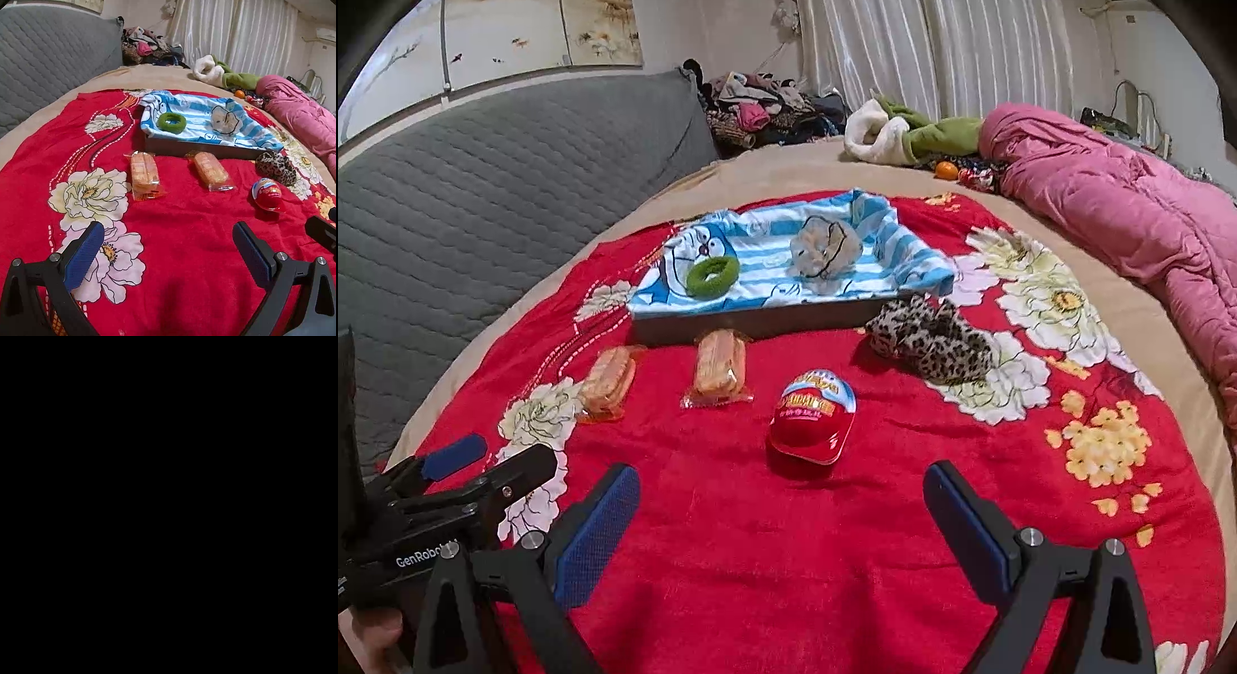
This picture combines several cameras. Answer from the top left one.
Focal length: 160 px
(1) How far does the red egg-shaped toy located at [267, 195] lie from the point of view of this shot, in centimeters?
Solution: 20.3 cm
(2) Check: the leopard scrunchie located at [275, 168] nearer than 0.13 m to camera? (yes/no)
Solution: no
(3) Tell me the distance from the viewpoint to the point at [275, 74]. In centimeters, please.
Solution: 212.0 cm
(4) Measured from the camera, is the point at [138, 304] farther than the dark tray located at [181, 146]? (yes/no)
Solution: no
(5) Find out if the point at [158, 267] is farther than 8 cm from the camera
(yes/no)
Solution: yes
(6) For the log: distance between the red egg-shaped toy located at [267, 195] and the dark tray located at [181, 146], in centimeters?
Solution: 17.5 cm
